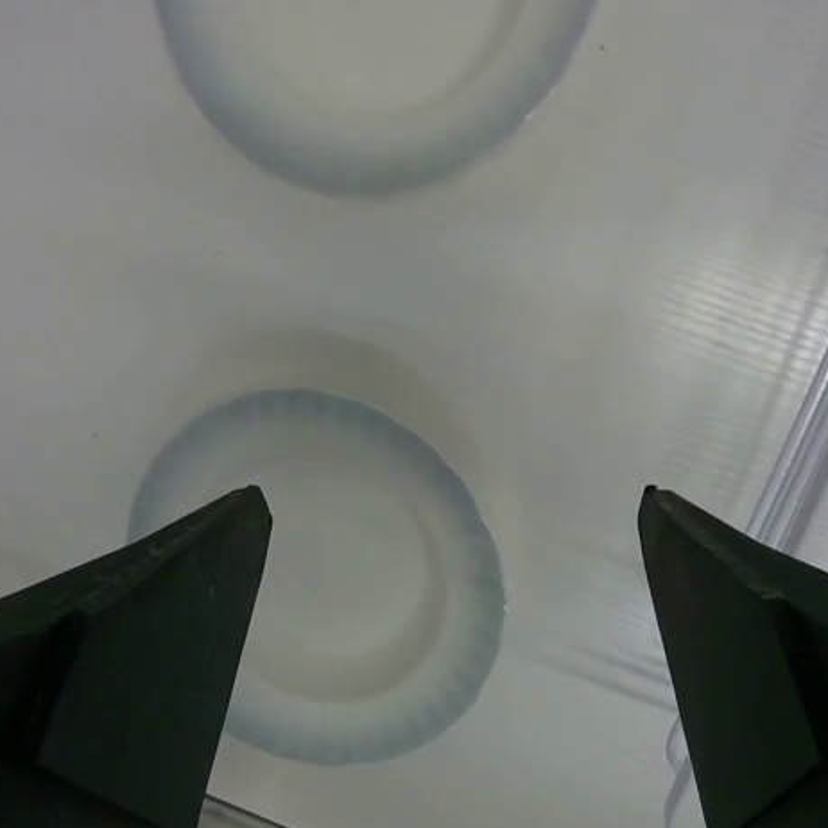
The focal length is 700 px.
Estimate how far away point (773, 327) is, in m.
0.296
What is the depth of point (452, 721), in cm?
35.4
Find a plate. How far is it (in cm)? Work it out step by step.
Pixel: (350, 88)
Opposite edges: (189, 89), (549, 89)
Apparent span = 549 - 189 = 360 px
Real span ≈ 16.6 cm
Depth = focal length * real span / apparent span = 700 * 16.6 / 360 = 32.3 cm
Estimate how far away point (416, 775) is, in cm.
36.3
